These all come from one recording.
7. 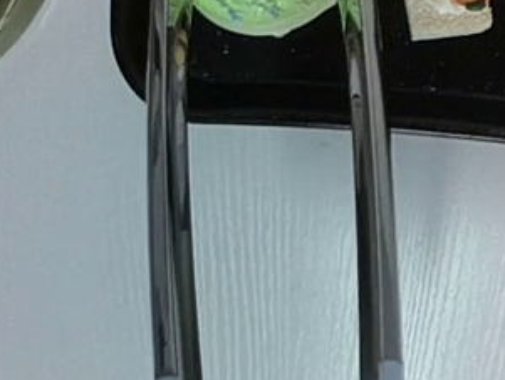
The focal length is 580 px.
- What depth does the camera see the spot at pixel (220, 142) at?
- 0.244 metres
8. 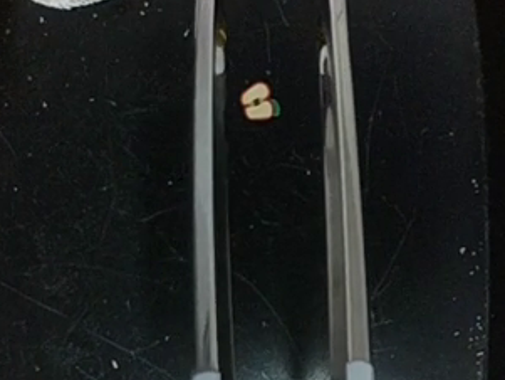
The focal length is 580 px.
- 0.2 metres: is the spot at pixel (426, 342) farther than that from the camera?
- nope
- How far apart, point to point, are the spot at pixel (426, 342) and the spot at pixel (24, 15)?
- 0.169 metres
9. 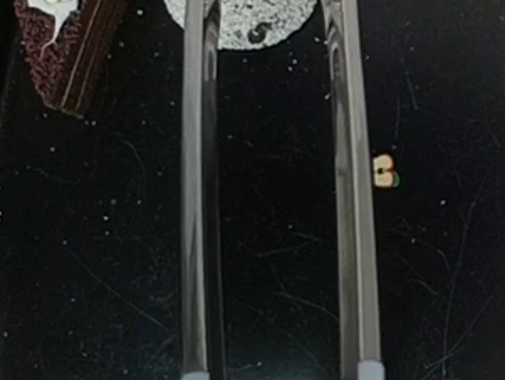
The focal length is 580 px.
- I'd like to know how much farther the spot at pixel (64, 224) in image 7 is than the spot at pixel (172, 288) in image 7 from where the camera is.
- 0.197 metres
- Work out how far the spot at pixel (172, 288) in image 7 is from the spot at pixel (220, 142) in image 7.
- 0.171 metres
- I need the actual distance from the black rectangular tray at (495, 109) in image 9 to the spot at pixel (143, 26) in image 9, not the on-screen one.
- 0.129 metres
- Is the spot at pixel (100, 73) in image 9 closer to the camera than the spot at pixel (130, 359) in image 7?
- yep
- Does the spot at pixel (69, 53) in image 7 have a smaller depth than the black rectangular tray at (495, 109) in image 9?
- nope
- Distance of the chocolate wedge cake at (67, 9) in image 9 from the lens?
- 0.174 metres
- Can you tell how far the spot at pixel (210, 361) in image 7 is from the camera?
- 0.267 metres
